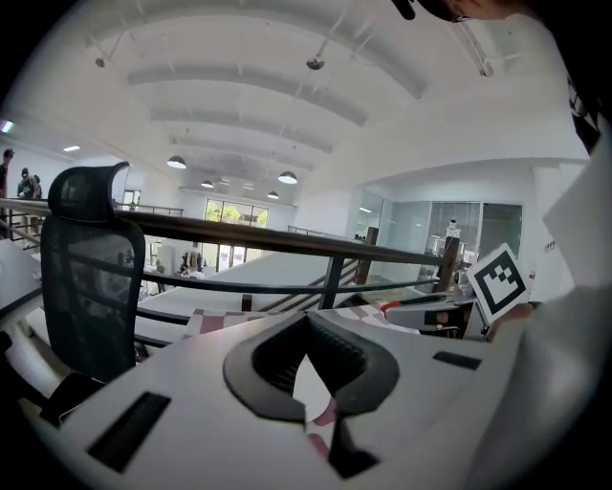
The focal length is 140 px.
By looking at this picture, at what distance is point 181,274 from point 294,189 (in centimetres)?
715.1

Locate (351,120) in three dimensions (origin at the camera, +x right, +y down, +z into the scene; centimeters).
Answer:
(103.5, -277.9, 259.3)

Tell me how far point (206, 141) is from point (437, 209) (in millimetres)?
7422

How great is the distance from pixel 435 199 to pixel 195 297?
532.1cm

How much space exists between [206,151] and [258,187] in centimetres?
254.6

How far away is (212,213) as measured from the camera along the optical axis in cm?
559.4

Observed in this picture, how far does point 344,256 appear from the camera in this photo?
624mm

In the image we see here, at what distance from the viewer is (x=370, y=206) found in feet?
13.519

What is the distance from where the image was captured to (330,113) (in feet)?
8.498

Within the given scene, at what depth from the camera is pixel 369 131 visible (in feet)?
8.543

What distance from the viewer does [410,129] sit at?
172.4 cm

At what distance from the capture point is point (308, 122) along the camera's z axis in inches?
120.81

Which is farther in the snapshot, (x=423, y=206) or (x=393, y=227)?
(x=393, y=227)

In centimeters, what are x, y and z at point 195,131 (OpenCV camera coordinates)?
(-348.9, -355.0, 322.5)

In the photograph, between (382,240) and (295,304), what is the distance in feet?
11.446

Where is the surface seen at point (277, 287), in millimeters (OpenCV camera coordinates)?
(-117, 188, 591)

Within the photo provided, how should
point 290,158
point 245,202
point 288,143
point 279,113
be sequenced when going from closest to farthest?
point 279,113 < point 288,143 < point 290,158 < point 245,202

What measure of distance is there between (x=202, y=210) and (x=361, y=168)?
251.14 inches

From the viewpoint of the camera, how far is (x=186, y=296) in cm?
170.0

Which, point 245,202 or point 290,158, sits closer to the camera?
point 290,158

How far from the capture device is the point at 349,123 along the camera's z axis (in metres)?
2.802

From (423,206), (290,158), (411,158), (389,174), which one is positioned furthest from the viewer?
(290,158)

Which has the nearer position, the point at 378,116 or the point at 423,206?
the point at 378,116
